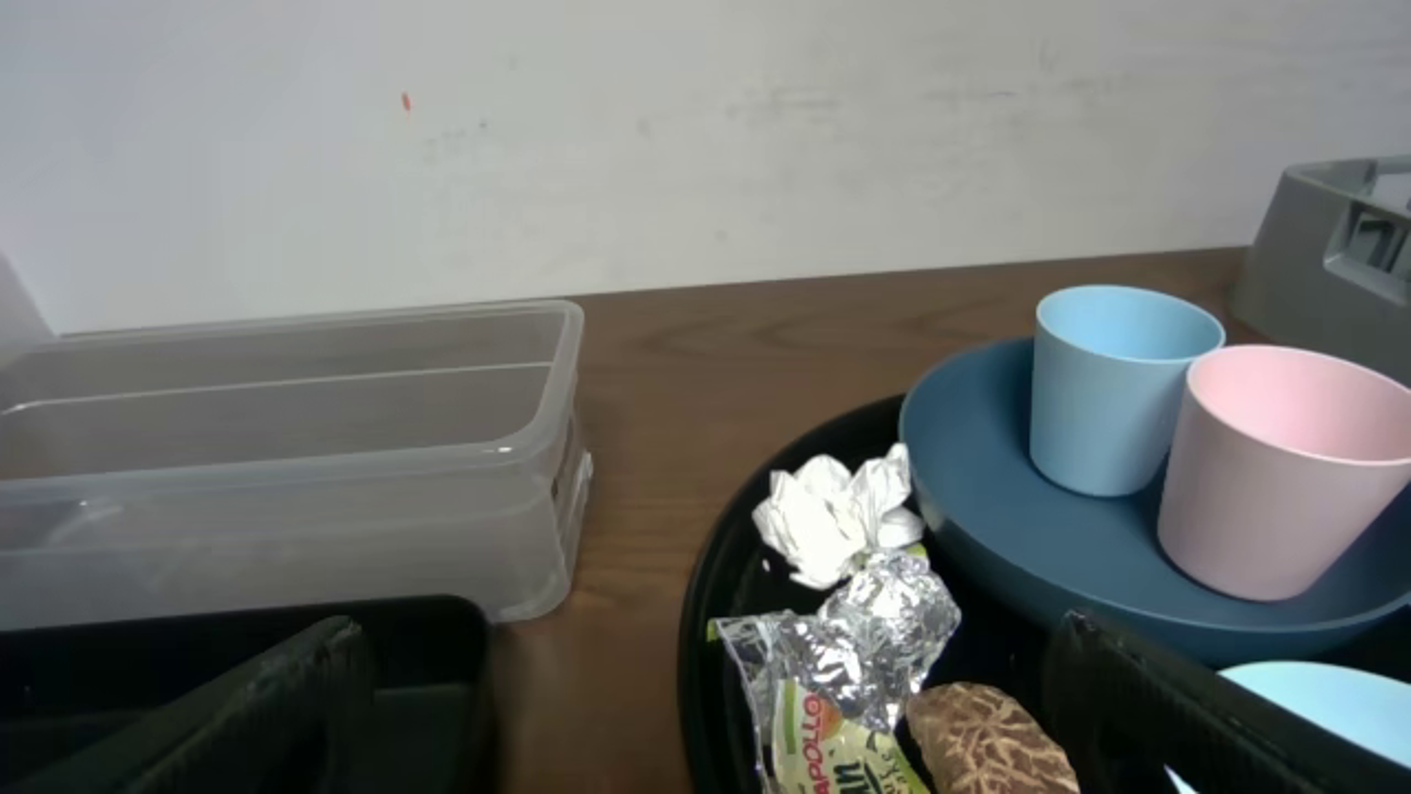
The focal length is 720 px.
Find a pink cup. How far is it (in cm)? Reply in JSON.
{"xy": [1290, 451], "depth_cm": 23.6}
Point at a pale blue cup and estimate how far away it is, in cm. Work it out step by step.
Position in the image: (1125, 334)
Edges: (1052, 480), (1147, 291)
Apparent size = sqrt((1147 - 1052)**2 + (480 - 291)**2) = 212 px
Actual size ~ 10.1 cm
Depth = focal length * actual size / apparent size = 720 * 10.1 / 212 = 34.3 cm
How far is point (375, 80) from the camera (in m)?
0.520
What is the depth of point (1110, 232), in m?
0.602
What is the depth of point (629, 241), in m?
0.591
